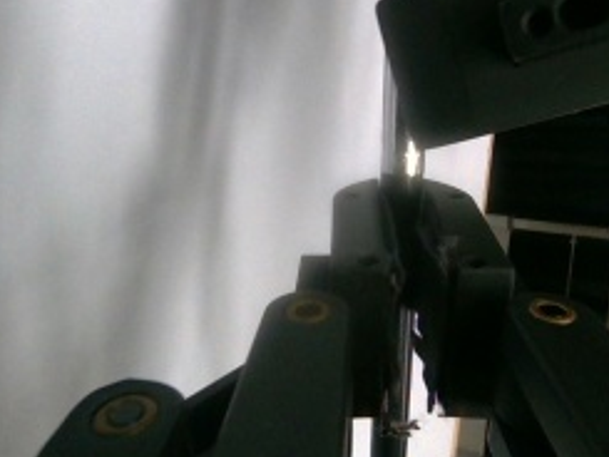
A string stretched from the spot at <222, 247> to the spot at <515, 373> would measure 12.1 cm.
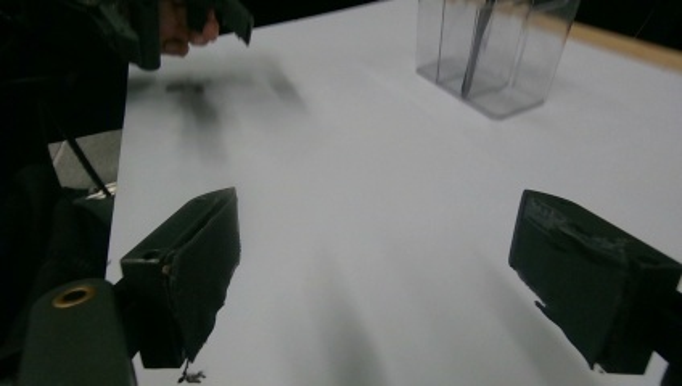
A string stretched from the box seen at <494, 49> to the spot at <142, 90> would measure 38.2 cm.
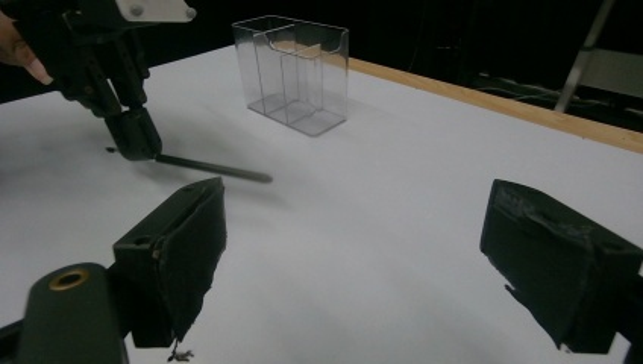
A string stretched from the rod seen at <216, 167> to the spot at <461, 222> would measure 22.1 cm.
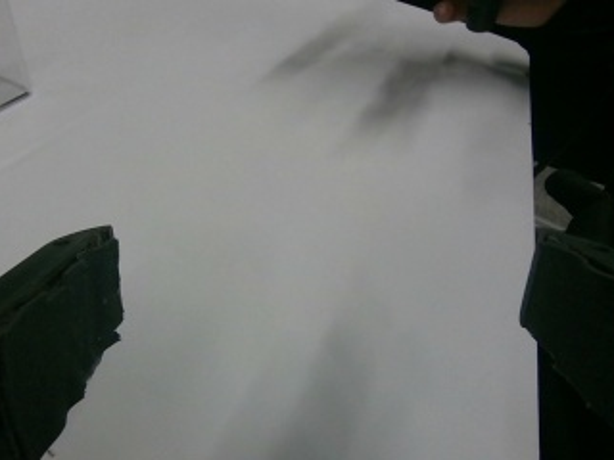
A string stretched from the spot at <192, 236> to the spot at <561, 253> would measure 15.4 cm.
